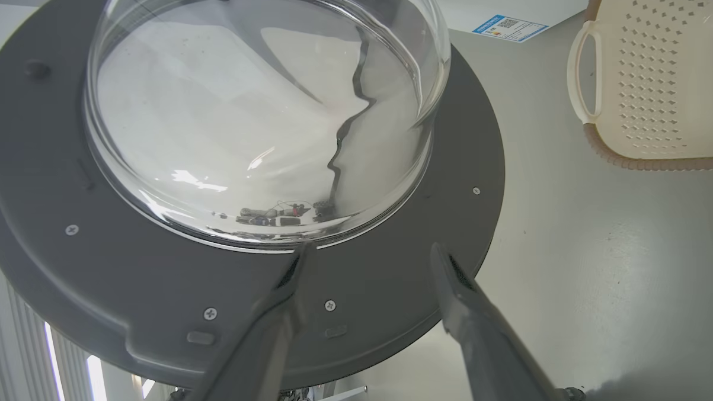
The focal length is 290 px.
The estimated depth of the point at column 654, row 57 from the camera is 29.2 cm.
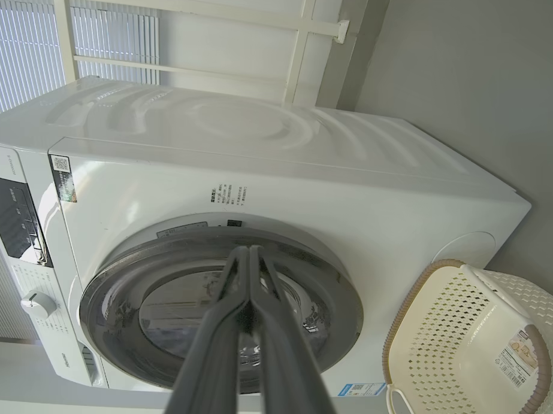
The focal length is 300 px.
The estimated depth of the point at column 431, row 155 from the camera is 58.3 cm.
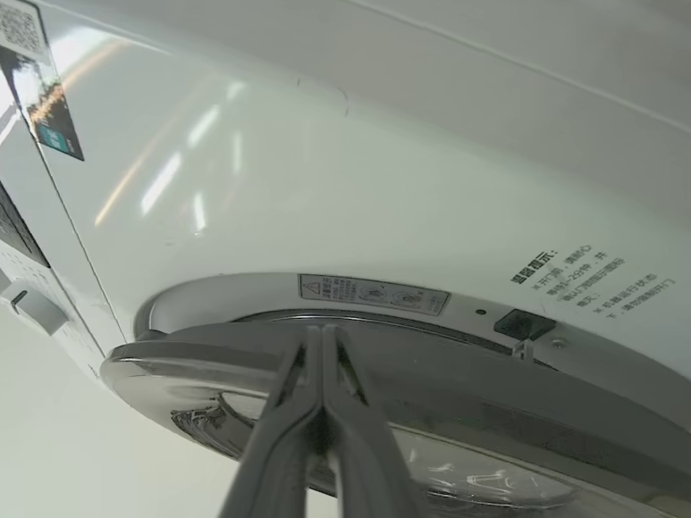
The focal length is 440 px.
The estimated depth of the point at column 75, row 137 from the camera is 14.0 cm.
